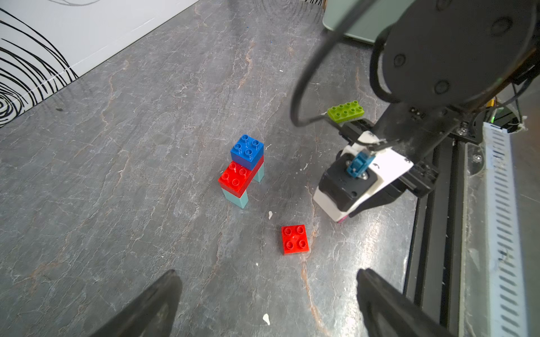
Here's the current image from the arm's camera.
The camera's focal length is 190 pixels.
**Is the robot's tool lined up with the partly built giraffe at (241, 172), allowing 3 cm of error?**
nope

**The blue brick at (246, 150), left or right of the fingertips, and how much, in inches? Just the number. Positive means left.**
1.0

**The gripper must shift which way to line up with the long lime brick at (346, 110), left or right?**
right

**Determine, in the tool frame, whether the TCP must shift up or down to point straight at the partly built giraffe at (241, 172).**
down

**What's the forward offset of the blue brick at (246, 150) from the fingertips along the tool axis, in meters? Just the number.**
0.155

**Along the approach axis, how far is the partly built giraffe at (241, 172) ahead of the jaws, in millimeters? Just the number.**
152

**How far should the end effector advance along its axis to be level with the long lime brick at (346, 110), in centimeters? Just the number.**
31.4

